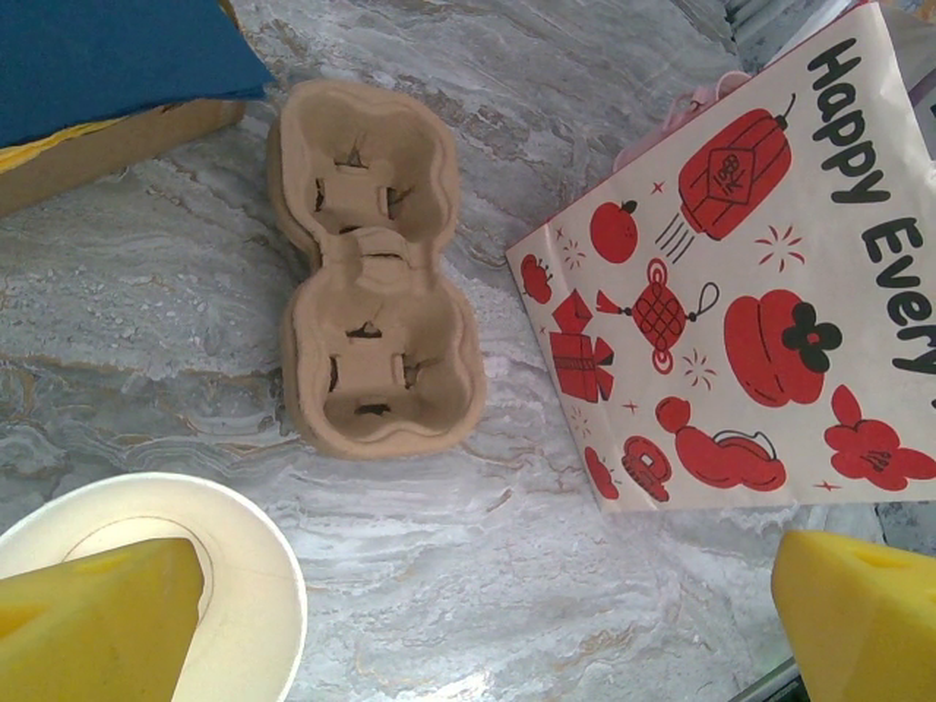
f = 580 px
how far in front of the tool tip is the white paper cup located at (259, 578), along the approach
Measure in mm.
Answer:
About 78mm.
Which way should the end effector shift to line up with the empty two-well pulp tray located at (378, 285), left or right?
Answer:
Left.
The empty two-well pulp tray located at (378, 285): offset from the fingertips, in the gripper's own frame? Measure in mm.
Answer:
Left by 57mm, then down by 31mm, then forward by 228mm.
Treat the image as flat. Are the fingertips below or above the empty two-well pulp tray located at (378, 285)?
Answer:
Below.
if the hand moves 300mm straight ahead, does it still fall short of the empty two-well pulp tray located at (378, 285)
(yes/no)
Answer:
No.
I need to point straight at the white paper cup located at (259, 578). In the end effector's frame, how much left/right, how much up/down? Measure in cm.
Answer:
Left by 7.9cm, then down by 8.8cm.
